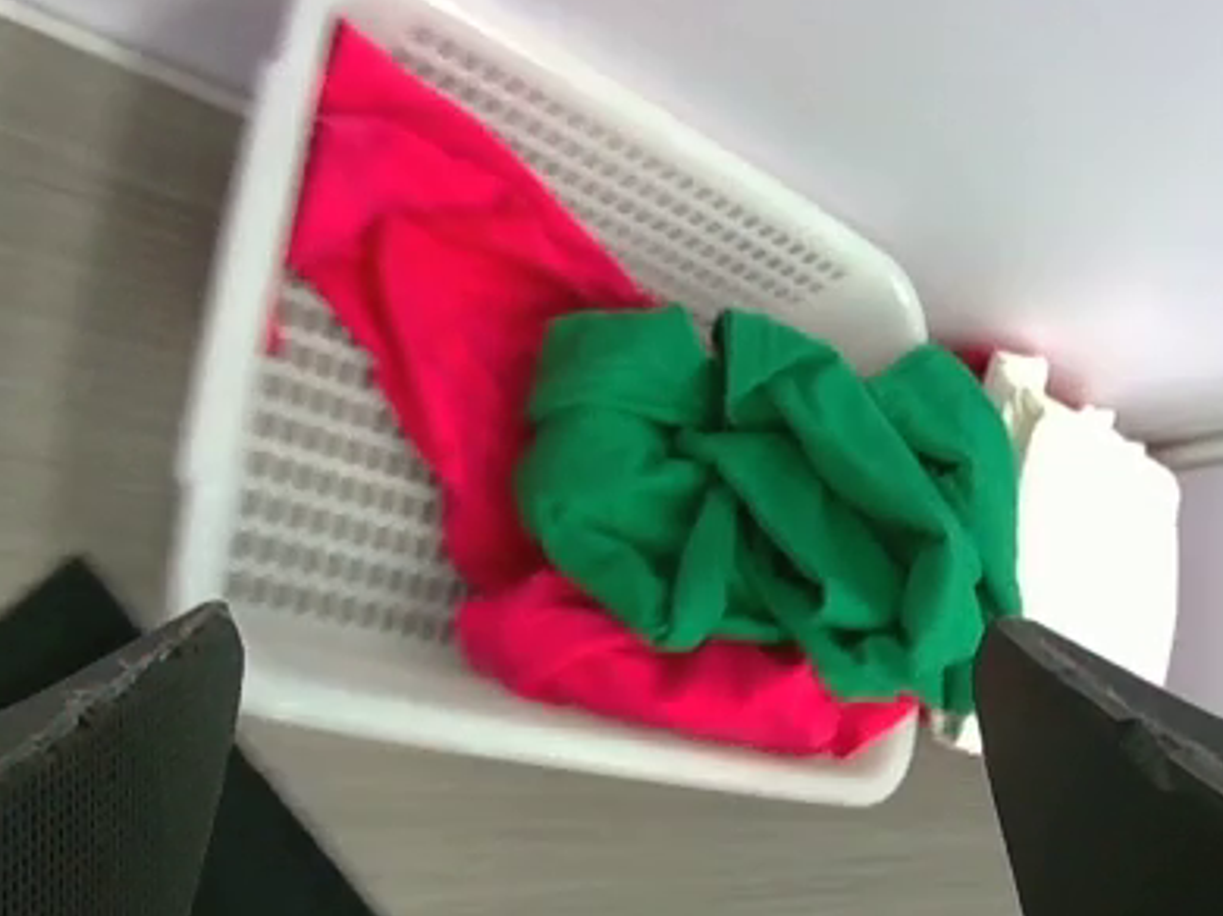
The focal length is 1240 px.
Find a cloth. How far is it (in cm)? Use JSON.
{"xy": [757, 494], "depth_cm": 48.8}
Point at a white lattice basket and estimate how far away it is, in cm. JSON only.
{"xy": [312, 509], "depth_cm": 47.3}
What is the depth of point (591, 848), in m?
0.549
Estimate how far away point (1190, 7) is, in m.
0.418
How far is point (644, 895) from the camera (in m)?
0.566
